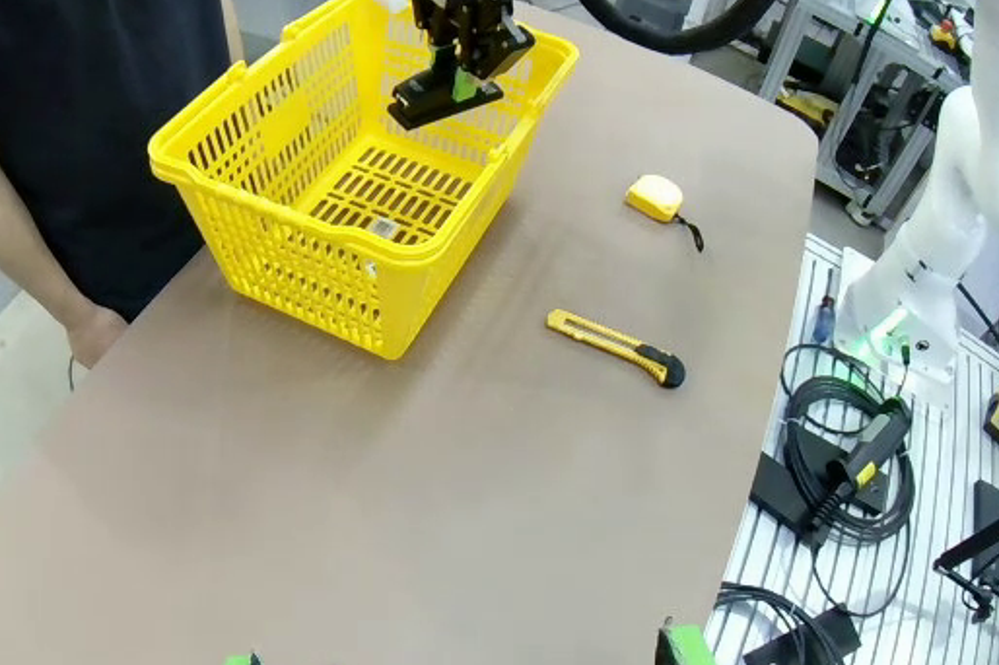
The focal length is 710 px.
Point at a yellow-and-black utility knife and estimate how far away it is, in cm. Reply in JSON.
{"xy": [655, 360], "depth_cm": 64.8}
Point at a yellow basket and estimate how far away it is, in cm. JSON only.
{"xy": [257, 150], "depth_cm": 61.2}
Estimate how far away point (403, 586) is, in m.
0.545
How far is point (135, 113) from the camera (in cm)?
63.1
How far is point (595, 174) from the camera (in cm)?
78.9
